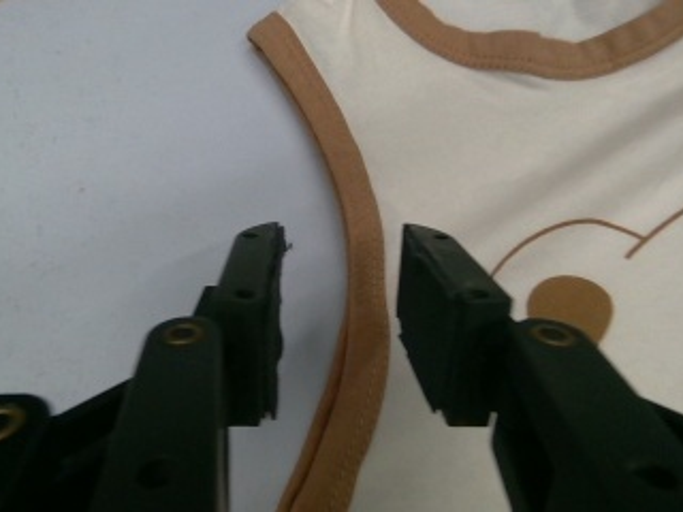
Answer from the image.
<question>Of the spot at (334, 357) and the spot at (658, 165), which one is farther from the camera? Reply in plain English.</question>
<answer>The spot at (658, 165) is farther.</answer>
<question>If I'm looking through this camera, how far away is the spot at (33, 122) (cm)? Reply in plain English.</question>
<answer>Estimated at 14.2 cm.</answer>
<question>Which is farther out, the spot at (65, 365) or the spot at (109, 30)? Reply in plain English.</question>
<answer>The spot at (109, 30) is further away.</answer>
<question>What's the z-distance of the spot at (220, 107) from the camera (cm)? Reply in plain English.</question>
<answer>It's about 14.6 cm away.</answer>
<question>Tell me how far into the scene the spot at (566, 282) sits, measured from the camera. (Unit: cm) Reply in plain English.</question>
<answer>About 13.0 cm.</answer>
